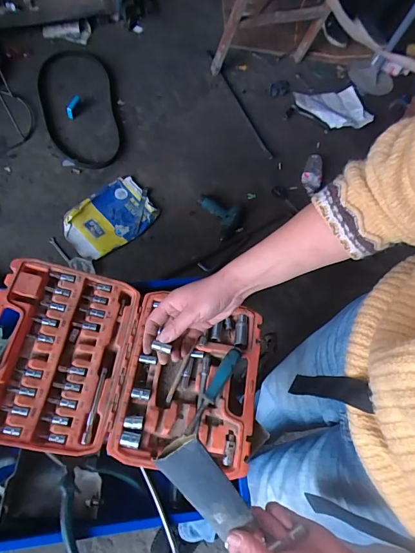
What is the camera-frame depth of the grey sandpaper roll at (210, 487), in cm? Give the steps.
Edges: (172, 442), (241, 528)
Physical span across the line of sight ≈ 11.2 cm
Span in the image = √((241 − 172)² + (528 − 442)²) = 110 px
Focal length ≈ 360 px
Distance from the camera = focal length × physical span ÷ span in the image = 360 × 11.2 ÷ 110 = 36.7 cm
